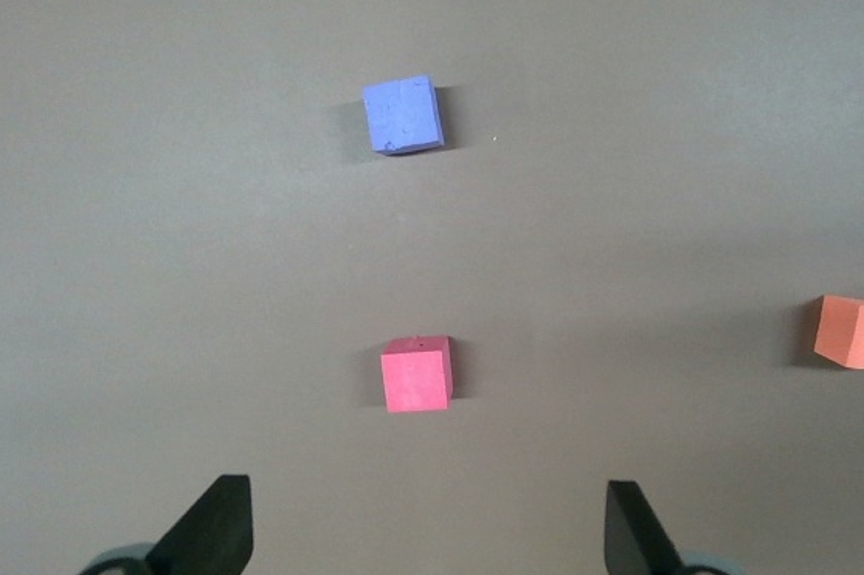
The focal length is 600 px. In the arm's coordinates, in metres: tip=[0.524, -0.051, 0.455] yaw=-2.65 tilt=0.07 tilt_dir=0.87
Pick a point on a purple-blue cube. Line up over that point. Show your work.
Purple-blue cube: pixel (400, 117)
Going straight down, the gripper lands at: (484, 297)
Offset right in the image ~ -0.070 m
Offset up in the image ~ 0.172 m
Image right, in the arm's axes = (cos(yaw), sin(yaw)) = (cos(-2.65), sin(-2.65)) = (-0.882, -0.472)
Image up, in the arm's axes = (-sin(yaw), cos(yaw)) = (0.472, -0.882)
Move = offset right * image right + offset up * image up = -0.070 * (-0.882, -0.472) + 0.172 * (0.472, -0.882) = (0.143, -0.119) m
Target = tip + move = (0.524, -0.051) + (0.143, -0.119) = (0.667, -0.170) m
Length of the move = sqrt(0.143**2 + (-0.119)**2) = 0.186 m
Lined up to begin with (within 0.02 m)? 0.186 >= 0.02, so no
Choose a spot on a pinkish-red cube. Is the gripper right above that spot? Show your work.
Pinkish-red cube: pixel (416, 377)
Going straight down, the gripper lands at: (484, 297)
Offset right in the image ~ -0.064 m
Offset up in the image ~ -0.069 m
Image right, in the arm's axes = (cos(yaw), sin(yaw)) = (cos(-2.65), sin(-2.65)) = (-0.882, -0.472)
Image up, in the arm's axes = (-sin(yaw), cos(yaw)) = (0.472, -0.882)
Move = offset right * image right + offset up * image up = -0.064 * (-0.882, -0.472) + (-0.069) * (0.472, -0.882) = (0.024, 0.091) m
Target = tip + move = (0.524, -0.051) + (0.024, 0.091) = (0.548, 0.040) m
Length of the move = sqrt(0.024**2 + 0.091**2) = 0.094 m
Lined up (within 0.02 m)? 0.094 >= 0.02, so no
